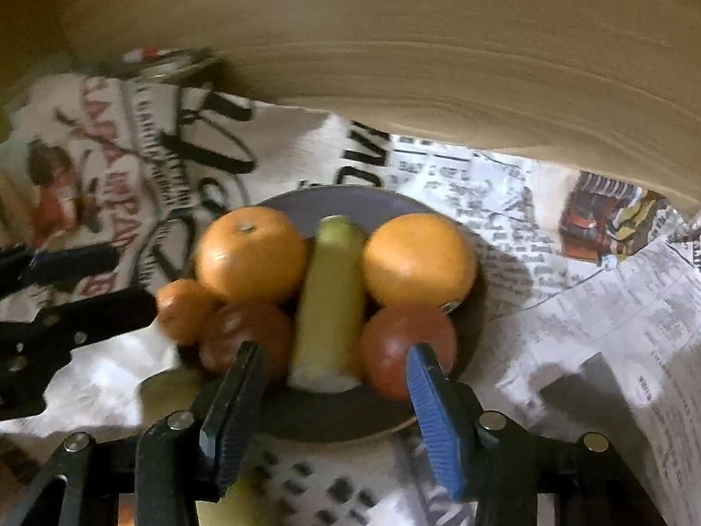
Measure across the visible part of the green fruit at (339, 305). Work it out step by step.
Real size ≈ 3.5 cm
Edge pixels: (299, 300), (365, 309)
Size in the image = √((365 − 299)² + (309 − 300)²) = 67 px
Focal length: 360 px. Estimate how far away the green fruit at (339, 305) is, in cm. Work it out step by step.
Depth = focal length × real size ÷ size in the image = 360 × 3.5 ÷ 67 = 18.8 cm
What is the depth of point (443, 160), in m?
0.293
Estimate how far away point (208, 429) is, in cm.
7.2
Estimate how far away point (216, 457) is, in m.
0.066
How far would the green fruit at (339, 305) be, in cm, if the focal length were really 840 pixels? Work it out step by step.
Depth = focal length × real size ÷ size in the image = 840 × 3.5 ÷ 67 = 43.9 cm
